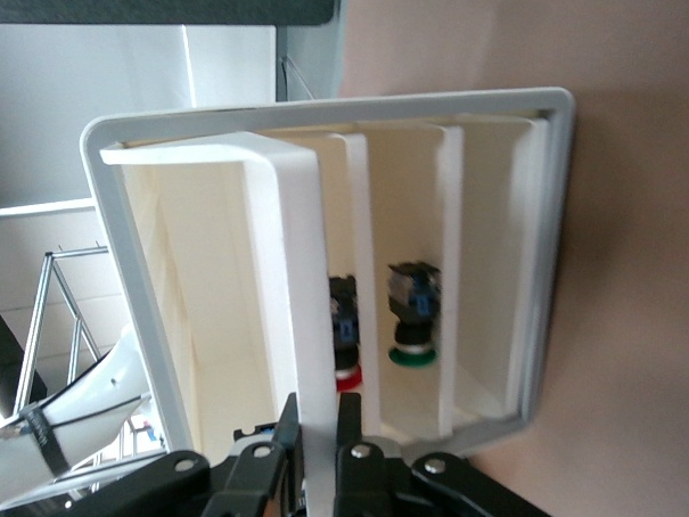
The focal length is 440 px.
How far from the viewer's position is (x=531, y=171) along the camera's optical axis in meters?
0.309

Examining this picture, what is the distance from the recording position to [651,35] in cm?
24.2

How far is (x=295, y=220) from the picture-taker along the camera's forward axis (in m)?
0.118

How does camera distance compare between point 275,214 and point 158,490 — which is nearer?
point 158,490

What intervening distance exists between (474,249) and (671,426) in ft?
0.563

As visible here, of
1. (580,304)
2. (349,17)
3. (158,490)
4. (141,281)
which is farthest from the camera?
(349,17)

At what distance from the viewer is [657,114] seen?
0.803ft

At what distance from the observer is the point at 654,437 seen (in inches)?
10.76

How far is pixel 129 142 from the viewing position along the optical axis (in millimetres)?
215

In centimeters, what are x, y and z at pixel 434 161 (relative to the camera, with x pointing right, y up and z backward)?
(6.1, 6.5, -29.7)

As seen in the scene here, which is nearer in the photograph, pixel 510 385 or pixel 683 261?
pixel 683 261

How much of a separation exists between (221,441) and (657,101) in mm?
358

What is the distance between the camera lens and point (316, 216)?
0.120m

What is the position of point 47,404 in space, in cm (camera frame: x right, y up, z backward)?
(-34.9, -17.2, -51.5)

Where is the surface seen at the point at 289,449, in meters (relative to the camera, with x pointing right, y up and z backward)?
(-0.016, -0.055, -0.125)

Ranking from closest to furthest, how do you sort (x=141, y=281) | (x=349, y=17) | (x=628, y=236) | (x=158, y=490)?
(x=158, y=490)
(x=141, y=281)
(x=628, y=236)
(x=349, y=17)

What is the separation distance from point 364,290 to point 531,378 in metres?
0.182

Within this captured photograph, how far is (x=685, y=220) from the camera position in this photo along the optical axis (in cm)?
23.8

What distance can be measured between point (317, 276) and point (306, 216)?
0.056 ft

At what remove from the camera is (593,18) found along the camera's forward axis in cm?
27.4

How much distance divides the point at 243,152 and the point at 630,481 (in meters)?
0.335

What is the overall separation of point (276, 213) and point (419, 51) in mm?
422

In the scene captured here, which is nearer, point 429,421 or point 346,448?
point 346,448
